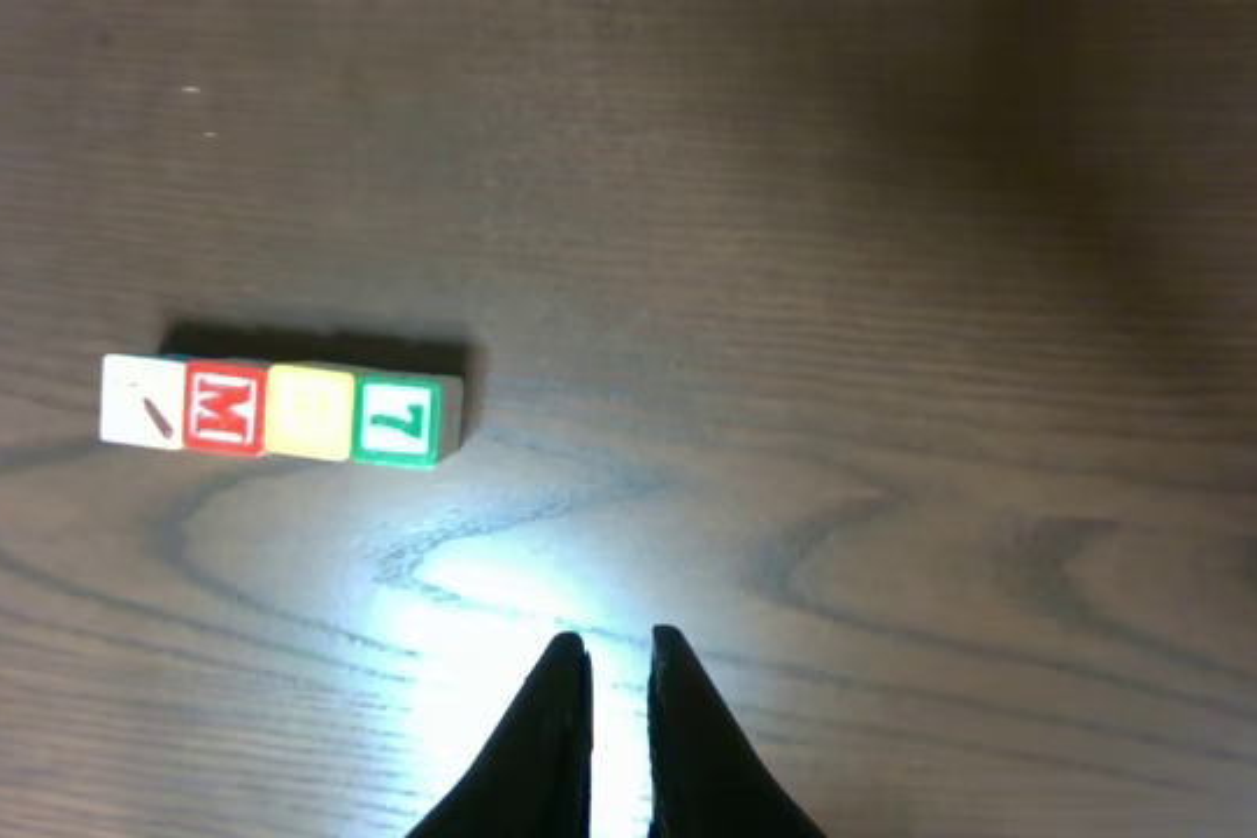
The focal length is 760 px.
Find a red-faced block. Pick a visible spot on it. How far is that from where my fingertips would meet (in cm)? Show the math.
Where the fingertips would meet: at (601, 693), depth ≈ 9.5 cm
Red-faced block: at (224, 394), depth ≈ 25.9 cm
Forward = object depth − fingertip depth = 25.9 − 9.5 = 16.4 cm
Right of the fingertips ≈ -13.0 cm
Down from the fingertips ≈ -4.2 cm
Total distance = √(forward² + right² + down²) = √(16.4² + (-13.0)² + (-4.2)²) = 21.3 cm
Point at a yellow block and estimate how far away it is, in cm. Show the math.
Location: (313, 394)
Opposite edges: (306, 458), (313, 367)
Apparent size = √((313 − 306)² + (458 − 367)²) = 91 px
Actual size ≈ 3.1 cm
Depth = focal length × actual size / apparent size = 760 × 3.1 / 91 = 25.9 cm
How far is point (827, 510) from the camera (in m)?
0.277
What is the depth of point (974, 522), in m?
0.273
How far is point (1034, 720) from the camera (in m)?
0.278
